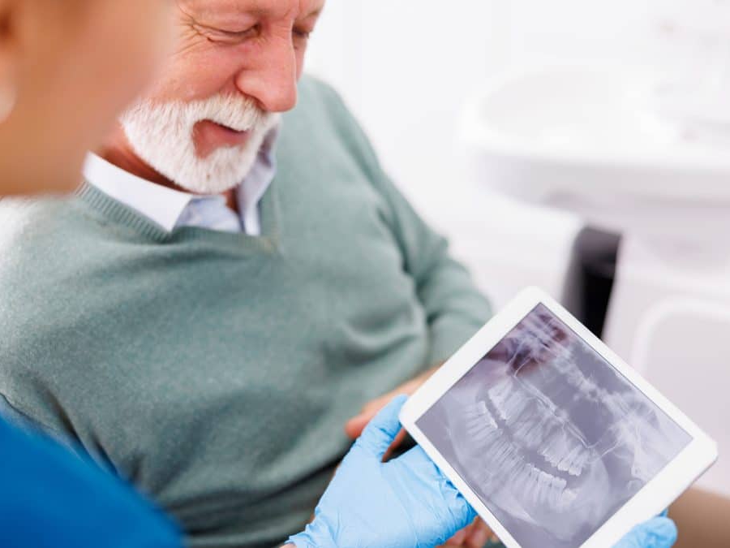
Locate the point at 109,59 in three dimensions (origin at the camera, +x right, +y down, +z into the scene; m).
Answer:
(-0.14, -0.11, 0.39)

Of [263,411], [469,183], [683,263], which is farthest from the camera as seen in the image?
[469,183]

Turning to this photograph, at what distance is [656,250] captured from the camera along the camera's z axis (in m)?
1.36

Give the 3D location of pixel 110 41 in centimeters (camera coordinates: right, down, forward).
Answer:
(-13, -12, 38)

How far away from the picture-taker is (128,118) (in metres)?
0.79

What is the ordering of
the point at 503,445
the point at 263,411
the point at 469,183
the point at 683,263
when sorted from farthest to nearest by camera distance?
the point at 469,183 > the point at 683,263 > the point at 263,411 > the point at 503,445

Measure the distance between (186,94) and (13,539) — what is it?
0.52m

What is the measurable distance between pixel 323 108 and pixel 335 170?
116mm

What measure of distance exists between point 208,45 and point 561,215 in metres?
1.11

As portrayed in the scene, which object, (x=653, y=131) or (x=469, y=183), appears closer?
(x=653, y=131)

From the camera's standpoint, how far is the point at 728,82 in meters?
1.27

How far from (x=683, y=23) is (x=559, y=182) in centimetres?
46

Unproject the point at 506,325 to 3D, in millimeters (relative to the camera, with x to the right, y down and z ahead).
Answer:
(143, 52, 746)

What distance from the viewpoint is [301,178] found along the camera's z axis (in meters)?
0.99

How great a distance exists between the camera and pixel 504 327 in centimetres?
75

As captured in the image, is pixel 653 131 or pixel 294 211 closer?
pixel 294 211

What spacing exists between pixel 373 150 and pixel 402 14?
645 mm

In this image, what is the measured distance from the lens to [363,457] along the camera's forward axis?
2.55ft

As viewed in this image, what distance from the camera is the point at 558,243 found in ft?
5.64

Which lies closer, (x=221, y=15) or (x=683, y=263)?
(x=221, y=15)

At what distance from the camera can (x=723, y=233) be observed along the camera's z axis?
1.14 m

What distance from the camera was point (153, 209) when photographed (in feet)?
2.65

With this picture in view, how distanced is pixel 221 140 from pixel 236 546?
456mm
